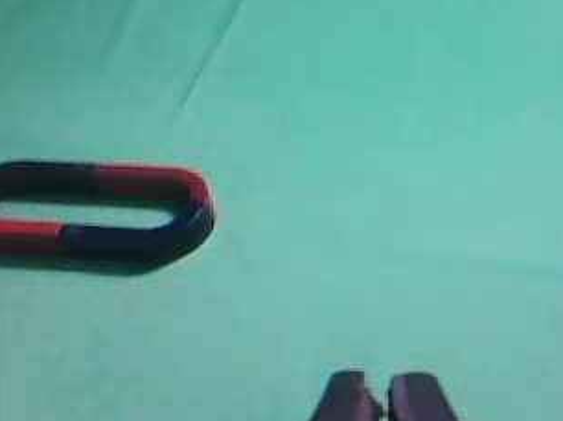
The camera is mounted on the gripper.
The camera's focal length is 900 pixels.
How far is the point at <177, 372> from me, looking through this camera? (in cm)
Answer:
47.2
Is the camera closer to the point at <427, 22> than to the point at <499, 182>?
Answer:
No
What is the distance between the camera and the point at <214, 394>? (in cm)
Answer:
45.8
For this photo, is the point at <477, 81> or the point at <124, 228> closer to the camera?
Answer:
point at <124, 228>
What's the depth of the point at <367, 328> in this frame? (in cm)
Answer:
47.1
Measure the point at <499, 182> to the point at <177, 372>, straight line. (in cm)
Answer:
21.5
